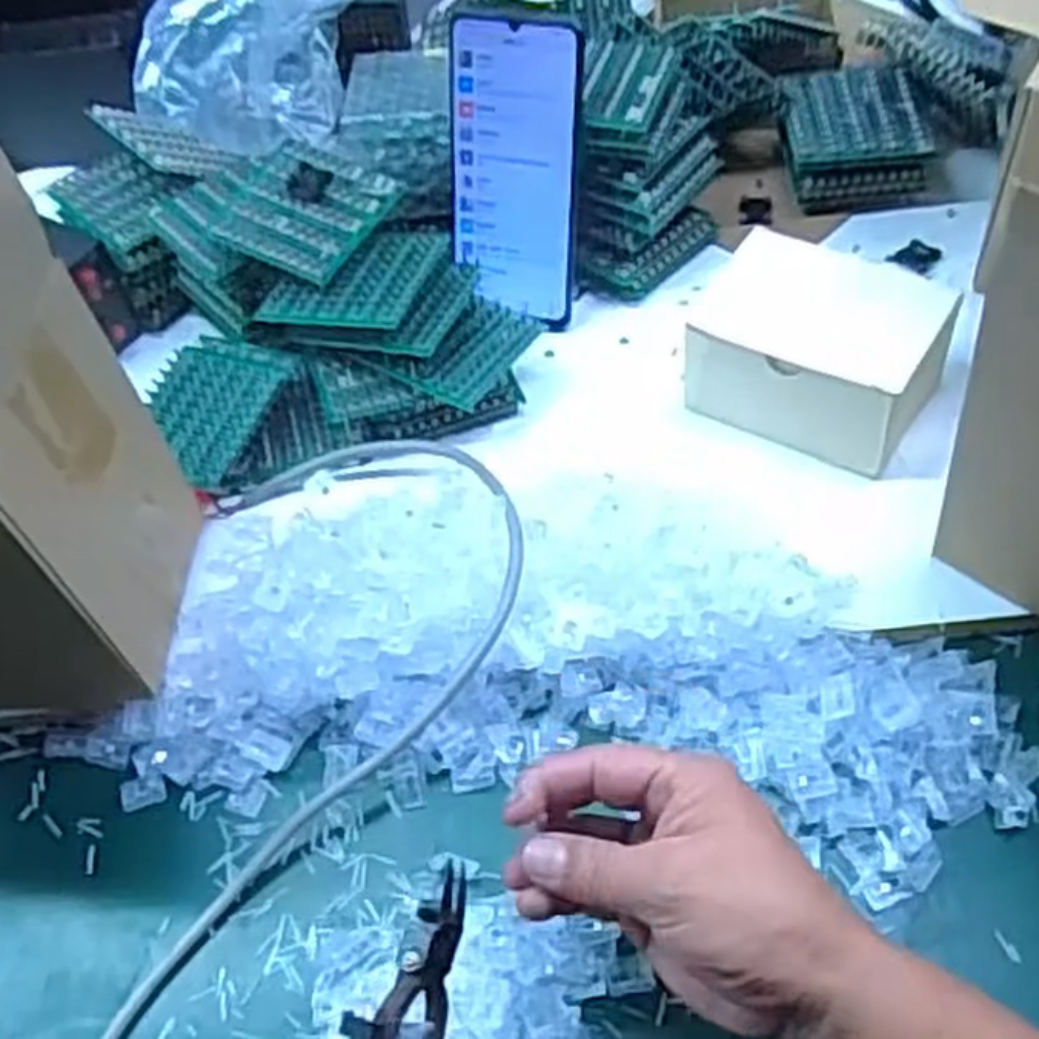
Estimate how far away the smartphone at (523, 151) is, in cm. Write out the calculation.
Opposite edges: (519, 14), (507, 308)
True span across the view ≈ 16.9 cm
Span in pixels = √((519 - 507)² + (308 - 14)²) = 294 px
Focal length ≈ 1130 px
Distance = focal length · true span / span in pixels = 1130 · 16.9 / 294 = 65.0 cm
